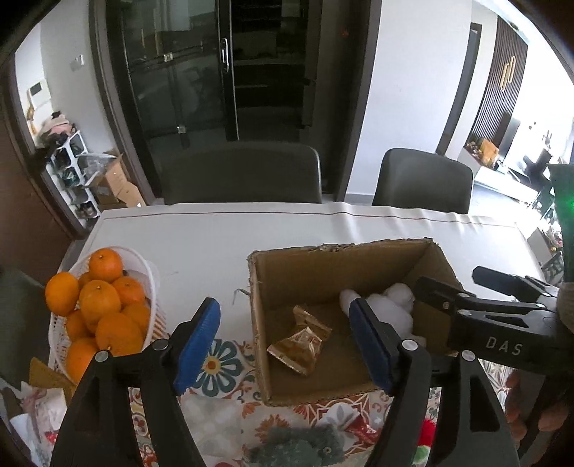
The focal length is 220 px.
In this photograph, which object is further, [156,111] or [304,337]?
[156,111]

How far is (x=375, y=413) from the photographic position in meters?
0.235

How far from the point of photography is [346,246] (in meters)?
0.229

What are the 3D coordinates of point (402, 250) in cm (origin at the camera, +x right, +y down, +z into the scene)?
(14.4, 0.8, 24.2)

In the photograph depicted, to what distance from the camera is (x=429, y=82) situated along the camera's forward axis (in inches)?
31.35

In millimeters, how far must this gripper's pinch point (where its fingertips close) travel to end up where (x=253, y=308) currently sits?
65

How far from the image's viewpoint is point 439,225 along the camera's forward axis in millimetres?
467

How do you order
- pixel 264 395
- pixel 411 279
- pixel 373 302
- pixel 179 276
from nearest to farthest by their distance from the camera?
1. pixel 264 395
2. pixel 373 302
3. pixel 411 279
4. pixel 179 276

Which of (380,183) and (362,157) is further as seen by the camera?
(362,157)

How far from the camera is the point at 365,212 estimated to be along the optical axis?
1.576ft

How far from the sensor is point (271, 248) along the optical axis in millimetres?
412

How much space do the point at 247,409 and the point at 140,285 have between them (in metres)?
0.264

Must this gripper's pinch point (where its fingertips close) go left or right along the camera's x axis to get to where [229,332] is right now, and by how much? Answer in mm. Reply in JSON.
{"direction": "left", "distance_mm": 85}

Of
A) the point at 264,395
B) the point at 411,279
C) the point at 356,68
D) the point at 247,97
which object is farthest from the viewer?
the point at 247,97

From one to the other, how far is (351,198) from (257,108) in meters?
2.178

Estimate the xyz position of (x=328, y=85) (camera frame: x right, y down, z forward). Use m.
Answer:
(0.269, -0.981, 1.087)

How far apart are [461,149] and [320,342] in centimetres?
290.1

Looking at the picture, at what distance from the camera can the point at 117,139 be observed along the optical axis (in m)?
1.033

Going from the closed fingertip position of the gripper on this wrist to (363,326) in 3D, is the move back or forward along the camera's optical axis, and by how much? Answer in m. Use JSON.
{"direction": "back", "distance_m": 0.037}

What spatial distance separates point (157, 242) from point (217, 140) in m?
1.102

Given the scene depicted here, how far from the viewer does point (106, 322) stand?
192 millimetres

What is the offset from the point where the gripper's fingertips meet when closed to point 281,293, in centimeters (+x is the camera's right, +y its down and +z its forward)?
(-0.4, 3.0, 15.6)

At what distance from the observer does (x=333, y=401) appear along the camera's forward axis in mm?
251

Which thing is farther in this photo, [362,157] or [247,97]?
[247,97]

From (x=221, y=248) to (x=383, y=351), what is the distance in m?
0.373

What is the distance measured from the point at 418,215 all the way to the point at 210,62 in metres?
1.236

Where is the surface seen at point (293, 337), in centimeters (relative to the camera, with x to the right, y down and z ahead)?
(1.2, 11.9, 26.5)
